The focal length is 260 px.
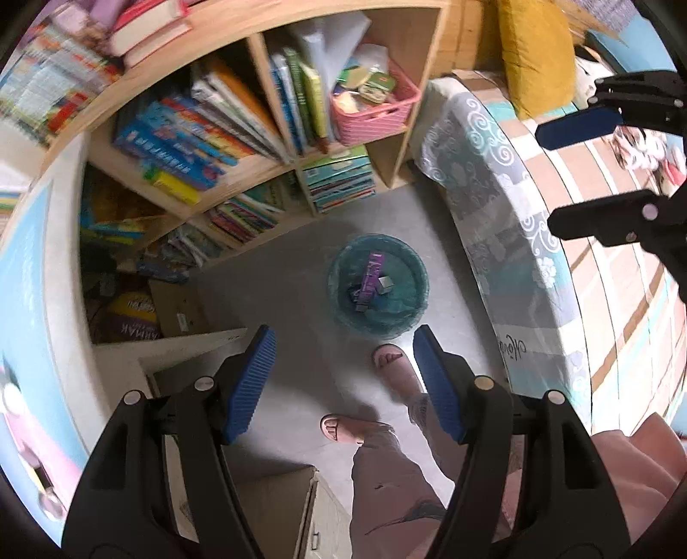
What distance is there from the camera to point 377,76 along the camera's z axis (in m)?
0.47

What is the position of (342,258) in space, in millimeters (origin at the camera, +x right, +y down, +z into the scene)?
(-4, -24, 621)

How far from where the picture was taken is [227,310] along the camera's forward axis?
0.87m

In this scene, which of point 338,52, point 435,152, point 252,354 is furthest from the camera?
point 435,152

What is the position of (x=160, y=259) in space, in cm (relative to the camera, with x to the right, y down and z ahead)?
(-57.6, -2.8, 68.4)

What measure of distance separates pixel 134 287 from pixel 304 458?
0.81 m

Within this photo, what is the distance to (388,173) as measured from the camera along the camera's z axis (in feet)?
2.82

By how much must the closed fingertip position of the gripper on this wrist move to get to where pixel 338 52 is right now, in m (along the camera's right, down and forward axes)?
(-0.009, -0.387, 0.196)

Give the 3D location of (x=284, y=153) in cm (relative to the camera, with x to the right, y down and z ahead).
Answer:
(-11.6, -22.2, 46.9)

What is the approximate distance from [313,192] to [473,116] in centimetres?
48.4

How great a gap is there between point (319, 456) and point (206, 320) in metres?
0.64

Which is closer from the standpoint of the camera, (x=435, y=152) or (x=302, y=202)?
(x=435, y=152)

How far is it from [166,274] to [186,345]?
382 millimetres

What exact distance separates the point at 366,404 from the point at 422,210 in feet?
2.37

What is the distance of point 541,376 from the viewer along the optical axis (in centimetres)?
53.0

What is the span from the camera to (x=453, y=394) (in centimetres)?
7.1

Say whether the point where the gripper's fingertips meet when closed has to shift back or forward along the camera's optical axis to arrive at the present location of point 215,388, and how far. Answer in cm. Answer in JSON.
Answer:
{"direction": "back", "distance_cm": 5.9}

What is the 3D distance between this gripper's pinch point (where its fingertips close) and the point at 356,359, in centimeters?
76.9

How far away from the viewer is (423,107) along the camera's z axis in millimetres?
609

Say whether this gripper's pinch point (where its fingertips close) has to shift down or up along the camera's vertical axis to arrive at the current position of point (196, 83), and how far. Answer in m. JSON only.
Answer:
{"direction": "up", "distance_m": 0.307}

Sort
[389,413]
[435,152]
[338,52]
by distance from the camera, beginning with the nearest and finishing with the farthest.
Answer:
[338,52], [435,152], [389,413]

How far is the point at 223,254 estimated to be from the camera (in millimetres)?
875

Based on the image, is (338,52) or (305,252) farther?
(305,252)

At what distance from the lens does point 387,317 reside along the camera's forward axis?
71.7cm

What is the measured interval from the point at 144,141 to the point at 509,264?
32.01 inches

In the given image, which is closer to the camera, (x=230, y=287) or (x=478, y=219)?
(x=478, y=219)

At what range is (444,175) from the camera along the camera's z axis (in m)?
0.69
